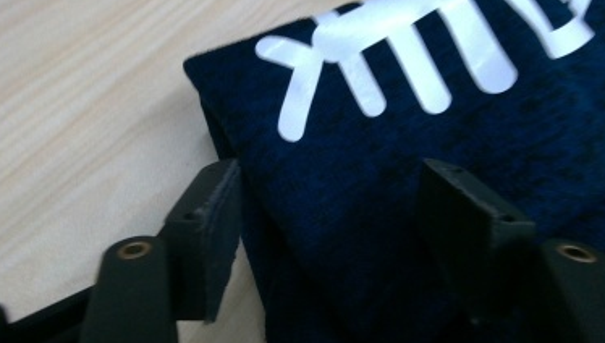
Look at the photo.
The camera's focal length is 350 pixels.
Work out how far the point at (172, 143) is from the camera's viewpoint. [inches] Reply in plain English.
In this image, the depth of the point at (172, 143) is roughly 5.9 inches.
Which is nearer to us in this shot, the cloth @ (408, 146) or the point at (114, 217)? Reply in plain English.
Between the cloth @ (408, 146) and the point at (114, 217), the one closer to the camera is the cloth @ (408, 146).
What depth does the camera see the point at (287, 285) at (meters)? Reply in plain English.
The estimated depth of the point at (287, 285) from the camera is 0.109 meters.
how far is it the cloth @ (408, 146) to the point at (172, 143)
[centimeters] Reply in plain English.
As the crow flies, the cloth @ (408, 146) to the point at (172, 143) is 9.8 centimeters.
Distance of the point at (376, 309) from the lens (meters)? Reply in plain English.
The camera sees the point at (376, 309) at a depth of 0.096 meters.
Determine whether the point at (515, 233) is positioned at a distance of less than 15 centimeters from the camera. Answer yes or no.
yes
